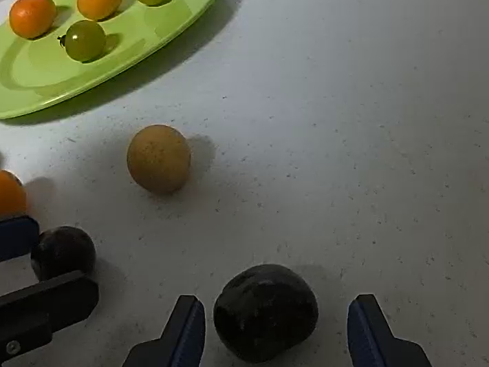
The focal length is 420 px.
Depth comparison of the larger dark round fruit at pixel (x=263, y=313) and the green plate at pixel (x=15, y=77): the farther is the green plate.
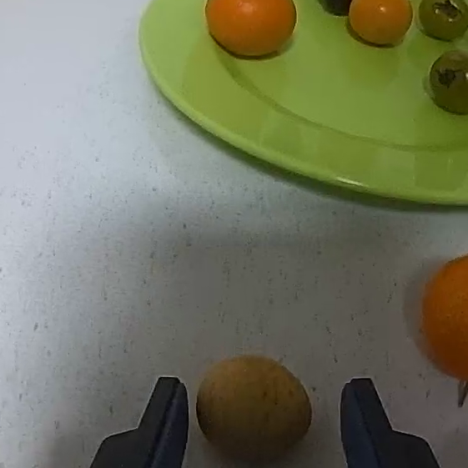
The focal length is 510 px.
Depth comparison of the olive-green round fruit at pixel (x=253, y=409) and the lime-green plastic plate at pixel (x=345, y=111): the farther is the lime-green plastic plate.
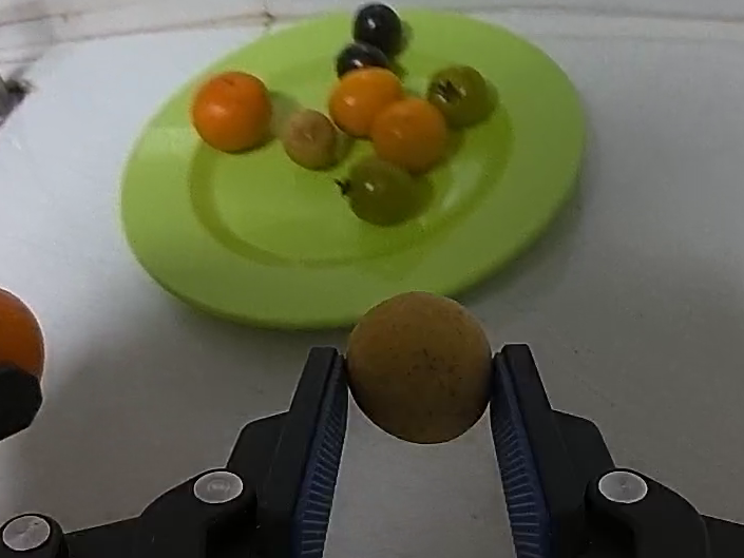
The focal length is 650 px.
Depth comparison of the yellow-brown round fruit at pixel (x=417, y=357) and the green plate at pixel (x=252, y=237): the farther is the green plate.
